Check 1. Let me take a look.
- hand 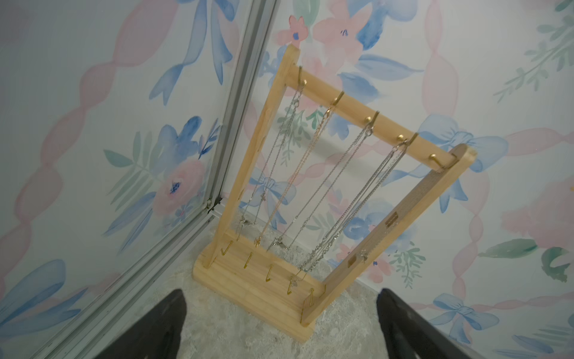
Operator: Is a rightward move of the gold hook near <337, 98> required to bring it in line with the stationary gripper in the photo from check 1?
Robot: no
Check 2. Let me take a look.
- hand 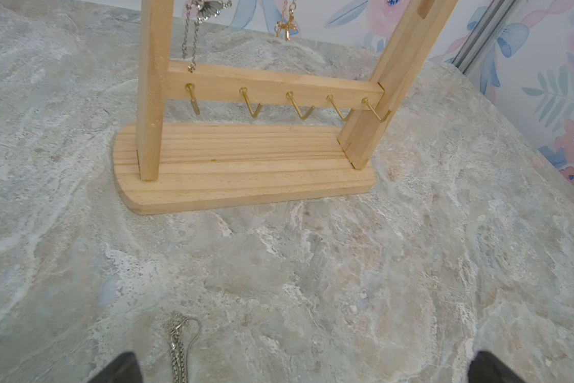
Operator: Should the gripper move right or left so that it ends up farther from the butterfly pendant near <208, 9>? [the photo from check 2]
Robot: right
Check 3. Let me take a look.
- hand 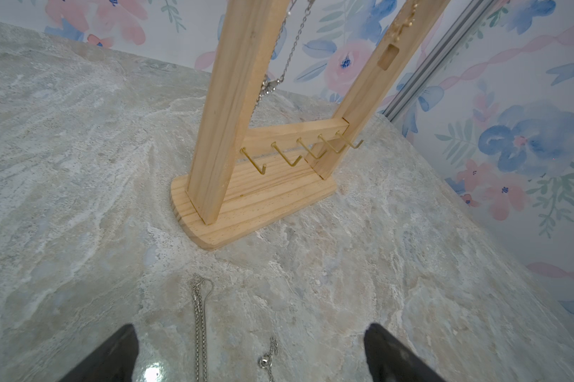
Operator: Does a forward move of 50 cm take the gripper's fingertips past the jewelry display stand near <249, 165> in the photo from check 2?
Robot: yes
